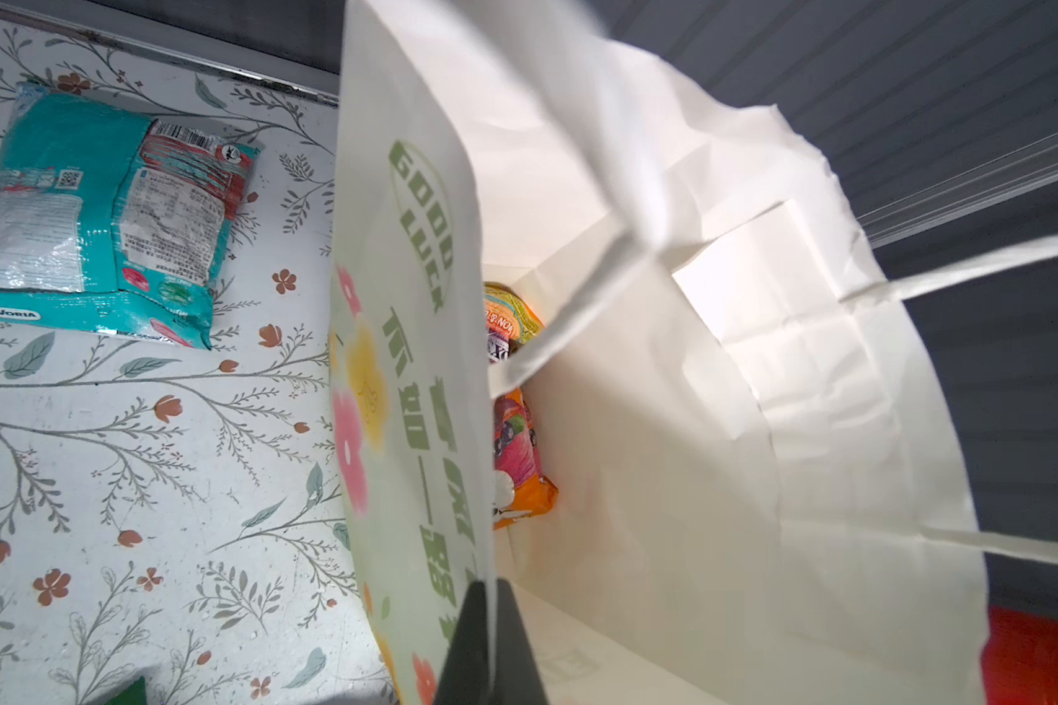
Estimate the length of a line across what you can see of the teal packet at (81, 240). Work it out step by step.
Physical size ≈ 13.3 cm
Edges: (60, 327), (115, 107)
Size in the image = √((115 − 60)² + (327 − 107)²) = 227 px
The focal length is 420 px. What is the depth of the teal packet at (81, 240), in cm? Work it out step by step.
Distance from the camera = focal length × physical size / size in the image = 420 × 13.3 / 227 = 24.6 cm
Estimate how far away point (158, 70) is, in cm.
29.8
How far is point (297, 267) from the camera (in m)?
0.313
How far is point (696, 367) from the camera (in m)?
0.182
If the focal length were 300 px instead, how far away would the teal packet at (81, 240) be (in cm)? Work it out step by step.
Distance from the camera = focal length × physical size / size in the image = 300 × 13.3 / 227 = 17.6 cm
